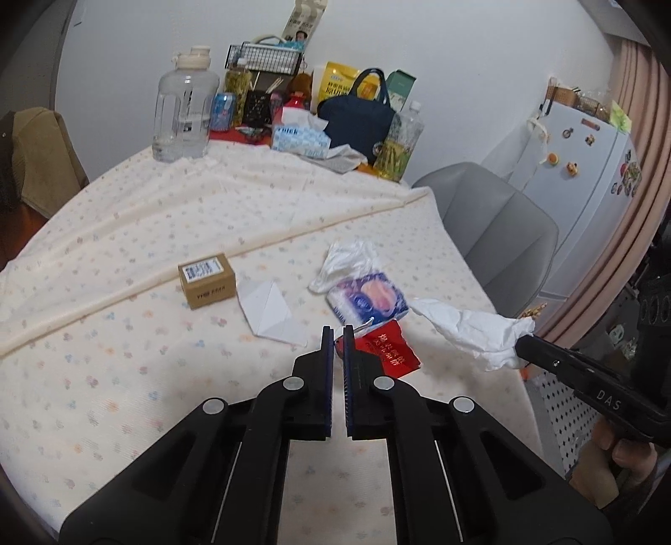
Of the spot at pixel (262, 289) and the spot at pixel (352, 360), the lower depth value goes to the spot at pixel (352, 360).
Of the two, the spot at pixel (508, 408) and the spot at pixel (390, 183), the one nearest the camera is the spot at pixel (508, 408).
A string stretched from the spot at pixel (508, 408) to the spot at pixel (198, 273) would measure 336 millimetres.
